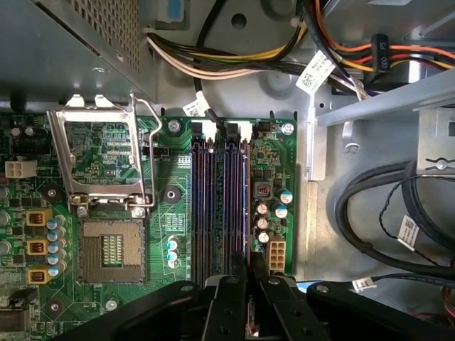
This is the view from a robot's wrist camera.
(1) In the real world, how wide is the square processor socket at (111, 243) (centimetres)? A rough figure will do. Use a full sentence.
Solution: The real width of the square processor socket at (111, 243) is roughly 4 centimetres.
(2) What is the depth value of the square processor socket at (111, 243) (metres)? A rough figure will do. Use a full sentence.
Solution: Measured from the camera, the square processor socket at (111, 243) is 0.18 metres away.
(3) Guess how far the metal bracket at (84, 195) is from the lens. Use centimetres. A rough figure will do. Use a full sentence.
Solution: The camera sees the metal bracket at (84, 195) at a depth of 17 centimetres.
